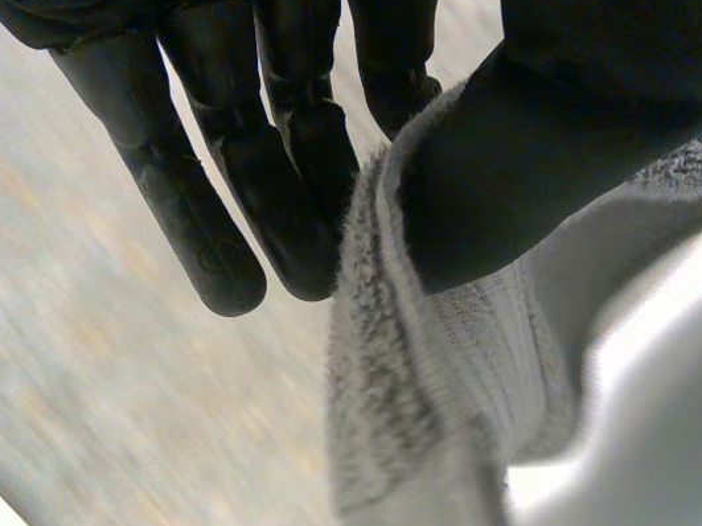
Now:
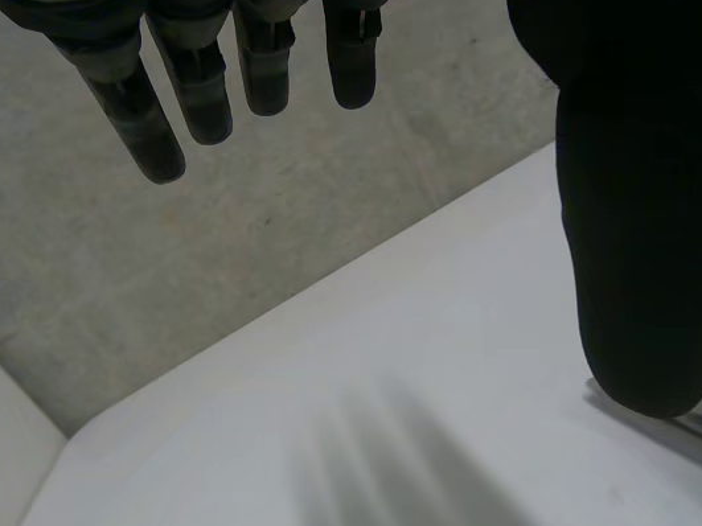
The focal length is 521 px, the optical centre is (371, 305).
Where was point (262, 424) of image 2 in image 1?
out of view
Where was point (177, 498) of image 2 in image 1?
out of view
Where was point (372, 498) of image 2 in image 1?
out of view
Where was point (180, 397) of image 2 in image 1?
out of view
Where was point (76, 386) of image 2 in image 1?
out of view
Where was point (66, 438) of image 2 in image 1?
out of view
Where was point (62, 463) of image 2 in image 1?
out of view
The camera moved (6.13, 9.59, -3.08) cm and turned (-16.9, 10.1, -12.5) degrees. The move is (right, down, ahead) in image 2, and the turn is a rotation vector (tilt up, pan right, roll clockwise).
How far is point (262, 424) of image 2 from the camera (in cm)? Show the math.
Match in image 1: out of view, so can't triangulate
Depth by eye ≈ 41.4 cm
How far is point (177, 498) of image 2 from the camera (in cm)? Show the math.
Match in image 1: out of view, so can't triangulate
Depth by eye ≈ 37.8 cm
